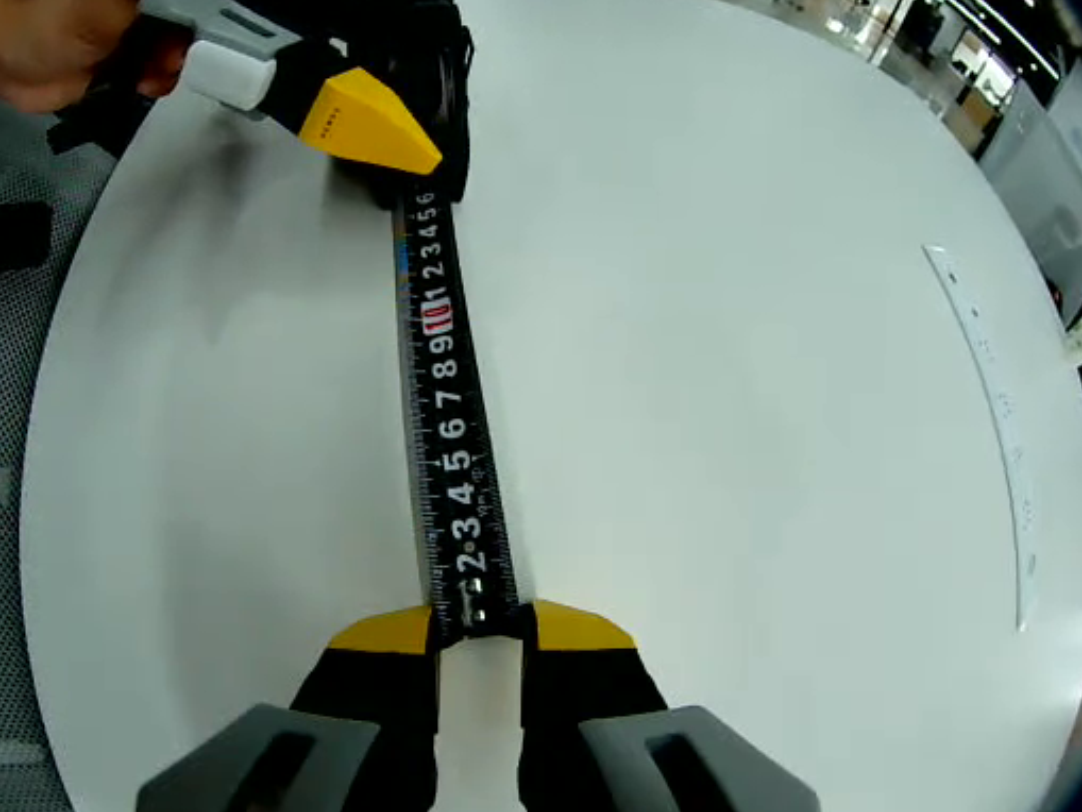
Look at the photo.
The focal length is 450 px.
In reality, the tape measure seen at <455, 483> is 0.023 m wide.
